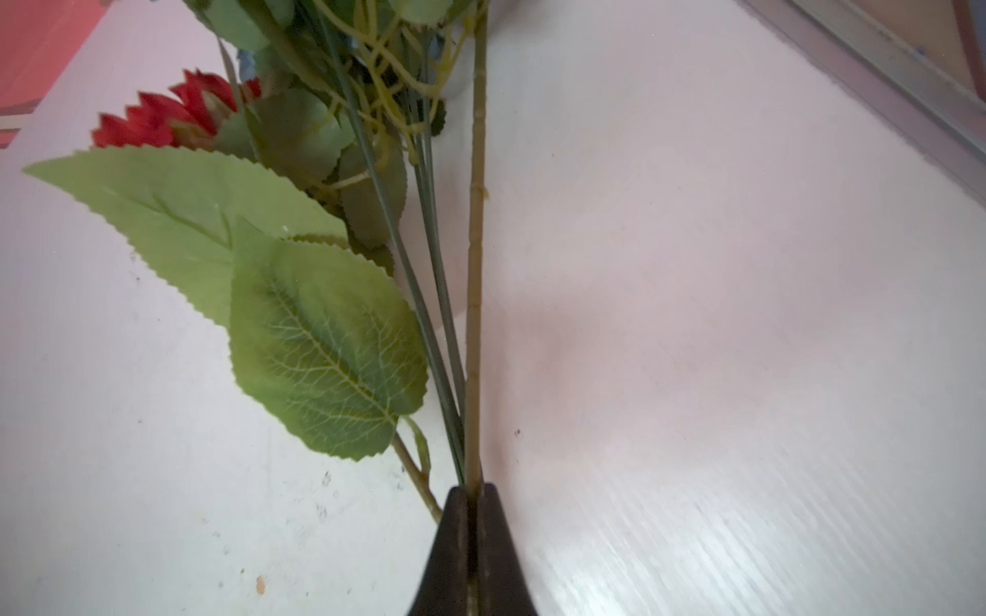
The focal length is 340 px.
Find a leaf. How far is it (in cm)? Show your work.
Position in the image: (326, 349)
Endpoints: (298, 436), (345, 249)
Size in the image = sqrt((345 - 298)**2 + (436 - 249)**2) = 193 px
Real size ~ 6.0 cm
Distance = focal length * real size / size in the image = 340 * 6.0 / 193 = 10.6 cm
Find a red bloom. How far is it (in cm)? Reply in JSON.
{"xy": [200, 120], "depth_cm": 11.8}
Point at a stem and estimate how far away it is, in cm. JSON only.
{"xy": [419, 478], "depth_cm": 14.0}
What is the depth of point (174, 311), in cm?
19.8
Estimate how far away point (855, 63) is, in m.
0.115
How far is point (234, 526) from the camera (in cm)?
17.3
